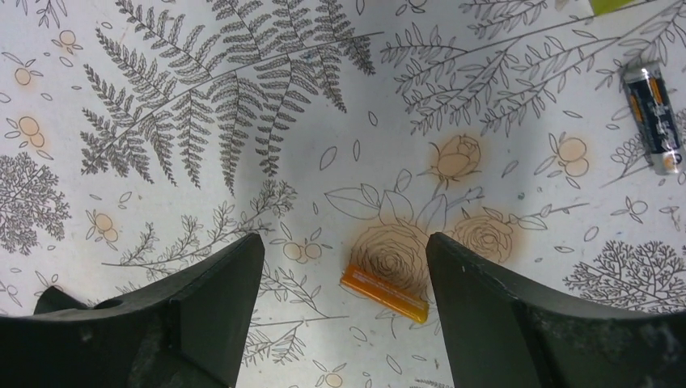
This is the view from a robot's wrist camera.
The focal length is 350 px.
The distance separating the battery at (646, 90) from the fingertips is 4.9 inches.
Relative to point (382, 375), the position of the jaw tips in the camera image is higher.
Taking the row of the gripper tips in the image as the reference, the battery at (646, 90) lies above it.
